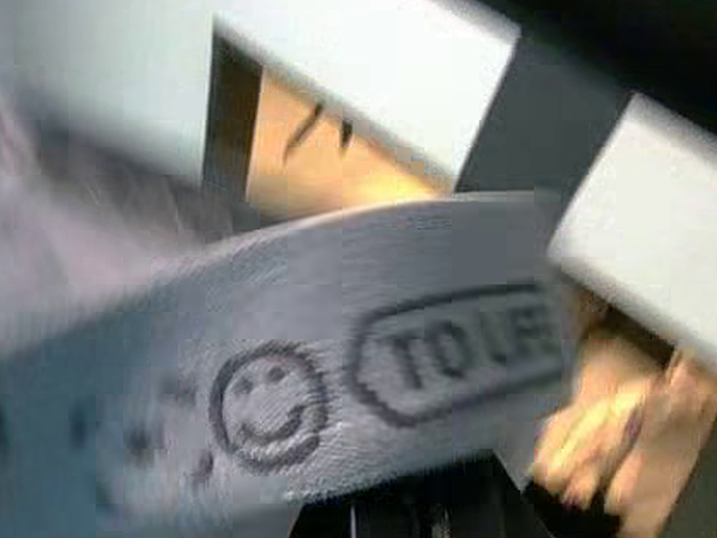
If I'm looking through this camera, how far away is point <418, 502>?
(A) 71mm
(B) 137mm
(A) 71mm
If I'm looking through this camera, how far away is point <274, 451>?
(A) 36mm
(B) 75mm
(B) 75mm
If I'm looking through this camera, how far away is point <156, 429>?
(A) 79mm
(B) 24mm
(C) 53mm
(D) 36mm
(A) 79mm
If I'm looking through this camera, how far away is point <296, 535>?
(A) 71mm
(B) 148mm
(A) 71mm
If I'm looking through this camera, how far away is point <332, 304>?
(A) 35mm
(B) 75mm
(B) 75mm
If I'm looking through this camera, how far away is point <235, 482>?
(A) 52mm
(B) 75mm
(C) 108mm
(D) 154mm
(B) 75mm
